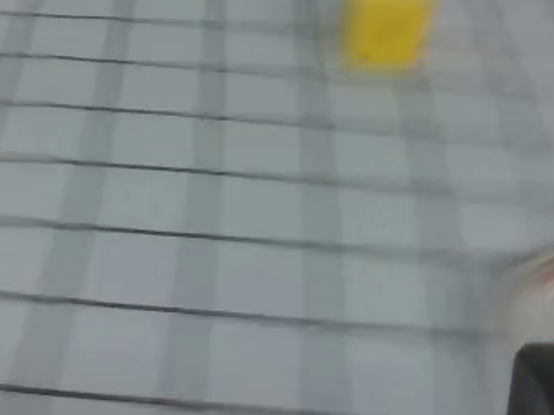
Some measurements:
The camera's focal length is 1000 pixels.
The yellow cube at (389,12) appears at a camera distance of 47.4 cm.
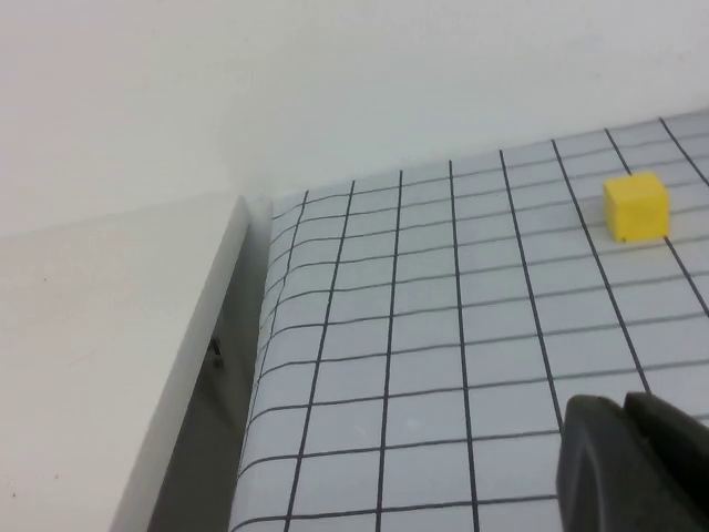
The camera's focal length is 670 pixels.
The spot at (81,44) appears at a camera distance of 62.2 cm.
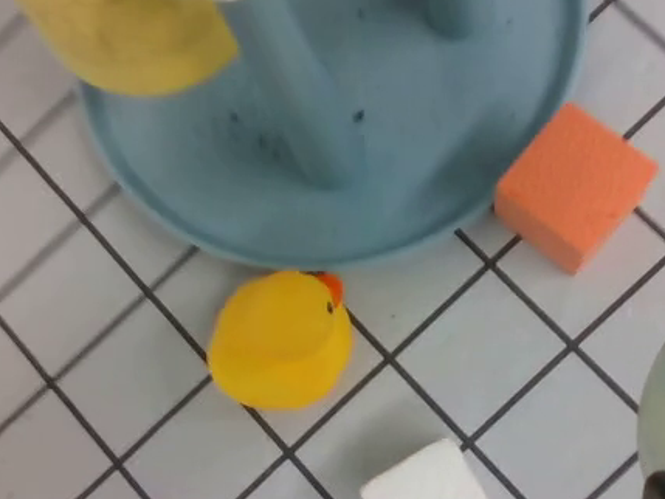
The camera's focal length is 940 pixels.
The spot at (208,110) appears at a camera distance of 36.0 cm.
